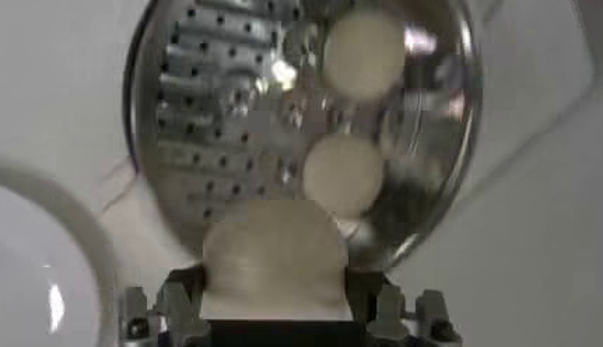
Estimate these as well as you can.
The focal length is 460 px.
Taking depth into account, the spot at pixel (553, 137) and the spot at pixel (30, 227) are 75.4 centimetres apart.
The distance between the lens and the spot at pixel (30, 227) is 44.4 centimetres.
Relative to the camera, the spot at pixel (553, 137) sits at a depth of 76.4 centimetres.
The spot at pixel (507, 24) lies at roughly 68.6 centimetres from the camera.
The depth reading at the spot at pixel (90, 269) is 47.5 centimetres.
